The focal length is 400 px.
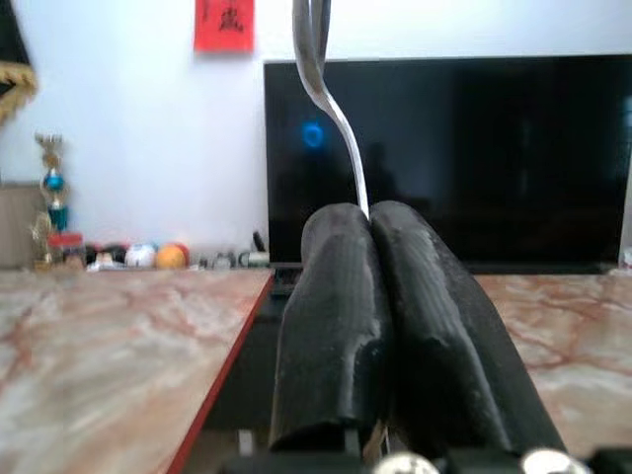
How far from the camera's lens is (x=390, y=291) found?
65 mm

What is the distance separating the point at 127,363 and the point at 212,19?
0.896 meters

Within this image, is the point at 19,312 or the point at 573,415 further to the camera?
the point at 19,312

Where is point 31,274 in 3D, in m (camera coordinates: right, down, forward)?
(-0.645, 0.091, 0.892)

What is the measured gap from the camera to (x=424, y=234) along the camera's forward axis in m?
0.075

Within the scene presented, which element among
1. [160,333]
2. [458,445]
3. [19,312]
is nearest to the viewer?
[458,445]

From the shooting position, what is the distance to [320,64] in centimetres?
9.9

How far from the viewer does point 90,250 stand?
1.061m

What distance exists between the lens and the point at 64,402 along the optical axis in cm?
37.5

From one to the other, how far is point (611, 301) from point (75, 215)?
1.286 metres

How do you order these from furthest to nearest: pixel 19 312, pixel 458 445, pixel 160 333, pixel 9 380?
pixel 19 312 > pixel 160 333 > pixel 9 380 > pixel 458 445

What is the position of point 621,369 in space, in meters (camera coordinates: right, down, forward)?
(0.340, 0.152, 0.442)

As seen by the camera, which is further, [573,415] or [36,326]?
[36,326]

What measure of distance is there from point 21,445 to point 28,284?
0.625m

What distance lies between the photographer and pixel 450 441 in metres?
0.062

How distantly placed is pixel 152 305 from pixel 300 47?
24.91 inches

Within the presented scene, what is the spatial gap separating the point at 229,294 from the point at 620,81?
0.917 m

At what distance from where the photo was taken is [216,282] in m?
0.801

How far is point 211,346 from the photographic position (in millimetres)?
494

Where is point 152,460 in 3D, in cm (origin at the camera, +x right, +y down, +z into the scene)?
(-12.3, 16.9, 29.5)

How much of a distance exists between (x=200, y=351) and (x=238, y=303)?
0.588 feet

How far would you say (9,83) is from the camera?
1068mm

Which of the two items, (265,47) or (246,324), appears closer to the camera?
(246,324)
